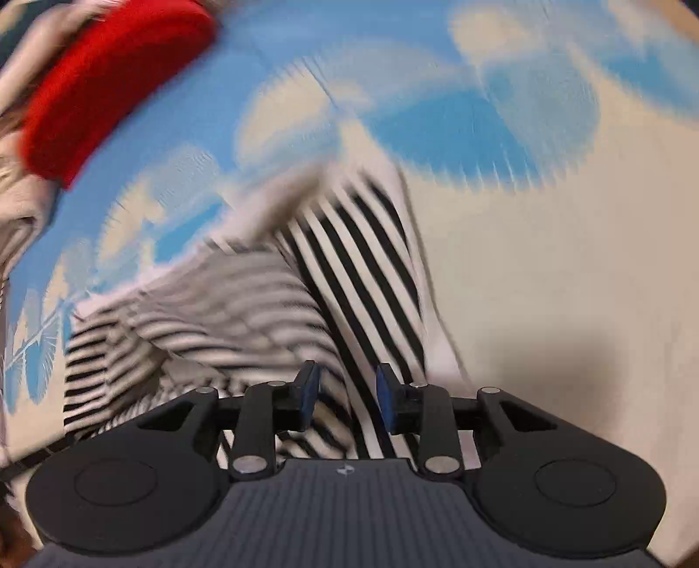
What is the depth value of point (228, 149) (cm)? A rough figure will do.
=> approximately 37 cm
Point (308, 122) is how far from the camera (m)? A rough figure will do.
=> approximately 0.33 m
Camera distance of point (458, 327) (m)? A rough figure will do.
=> approximately 0.23 m
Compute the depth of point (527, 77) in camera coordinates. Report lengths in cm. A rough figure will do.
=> approximately 26 cm
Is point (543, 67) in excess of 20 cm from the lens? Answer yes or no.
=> yes
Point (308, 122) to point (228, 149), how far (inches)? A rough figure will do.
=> approximately 5 in
